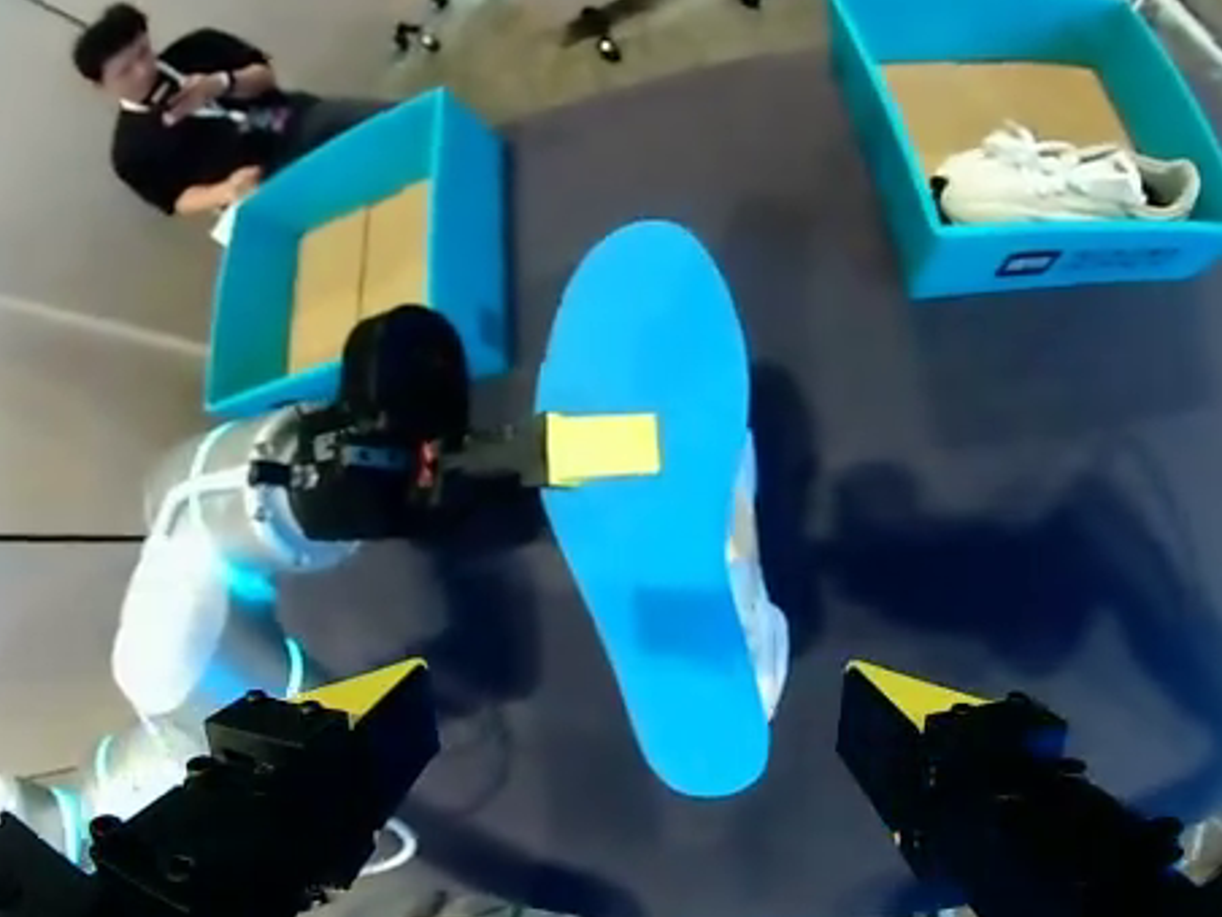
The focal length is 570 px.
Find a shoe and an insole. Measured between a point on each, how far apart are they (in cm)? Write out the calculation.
Shoe: at (1012, 179), depth ≈ 37.8 cm
Insole: at (644, 339), depth ≈ 22.3 cm
Difference in the image plane ≈ 38.6 cm
Depth difference = 37.8 - 22.3 = 15.5 cm
Total distance = √(difference in the image plane² + depth difference²) = √(38.6² + 15.5²) = 41.6 cm
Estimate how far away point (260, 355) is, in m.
0.633
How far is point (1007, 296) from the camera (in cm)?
44.7
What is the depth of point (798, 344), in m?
0.504
